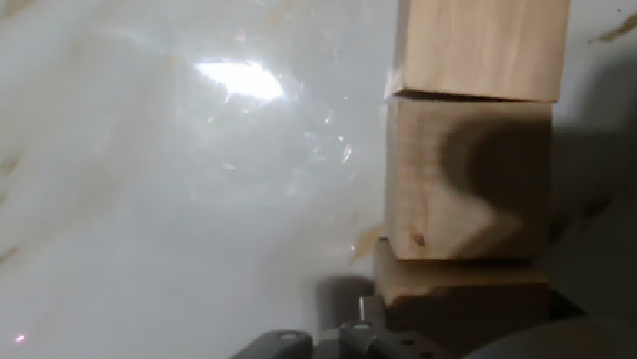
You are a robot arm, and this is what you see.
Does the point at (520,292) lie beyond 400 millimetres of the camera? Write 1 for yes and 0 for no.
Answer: 0
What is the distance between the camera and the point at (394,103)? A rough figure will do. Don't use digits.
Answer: two hundred twenty-two millimetres
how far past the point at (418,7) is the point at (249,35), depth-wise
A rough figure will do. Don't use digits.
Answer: fifty millimetres
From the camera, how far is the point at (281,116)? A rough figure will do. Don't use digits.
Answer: two hundred forty-seven millimetres
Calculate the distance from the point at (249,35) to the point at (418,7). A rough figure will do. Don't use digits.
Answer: seventy-six millimetres
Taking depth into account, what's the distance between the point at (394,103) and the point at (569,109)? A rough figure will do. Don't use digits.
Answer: seventy-three millimetres
